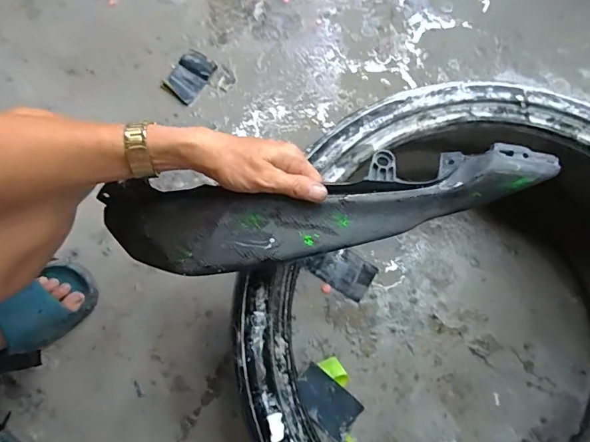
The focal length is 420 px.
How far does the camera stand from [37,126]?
36.0cm

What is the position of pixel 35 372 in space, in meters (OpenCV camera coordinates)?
(-0.410, 0.239, 0.667)

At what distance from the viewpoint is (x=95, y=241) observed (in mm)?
737

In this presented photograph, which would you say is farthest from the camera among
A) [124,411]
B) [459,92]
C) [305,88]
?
[305,88]

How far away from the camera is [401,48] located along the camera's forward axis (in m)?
0.829

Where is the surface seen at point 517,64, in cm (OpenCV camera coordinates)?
(43.8, -30.8, 83.0)

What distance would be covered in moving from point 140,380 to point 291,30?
0.700 meters

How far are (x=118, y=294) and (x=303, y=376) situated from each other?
1.120ft

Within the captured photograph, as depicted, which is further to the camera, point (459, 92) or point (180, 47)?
point (180, 47)

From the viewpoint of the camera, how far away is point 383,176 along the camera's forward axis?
15.87 inches

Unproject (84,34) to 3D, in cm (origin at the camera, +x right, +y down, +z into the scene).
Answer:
(-41.0, -36.4, 82.5)

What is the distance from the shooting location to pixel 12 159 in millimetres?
356

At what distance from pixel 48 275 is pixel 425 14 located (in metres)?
0.850

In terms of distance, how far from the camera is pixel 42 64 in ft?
2.649

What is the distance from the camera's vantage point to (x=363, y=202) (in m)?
0.405

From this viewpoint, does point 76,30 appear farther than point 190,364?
Yes

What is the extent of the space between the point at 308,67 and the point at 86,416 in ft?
2.357

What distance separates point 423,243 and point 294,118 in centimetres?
33.5

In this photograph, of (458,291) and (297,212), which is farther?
(458,291)

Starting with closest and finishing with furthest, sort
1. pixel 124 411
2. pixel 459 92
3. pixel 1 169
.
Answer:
pixel 1 169 < pixel 459 92 < pixel 124 411

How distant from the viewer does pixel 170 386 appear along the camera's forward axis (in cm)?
67.7

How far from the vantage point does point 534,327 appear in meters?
0.713

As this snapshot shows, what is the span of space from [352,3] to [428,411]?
0.779 metres
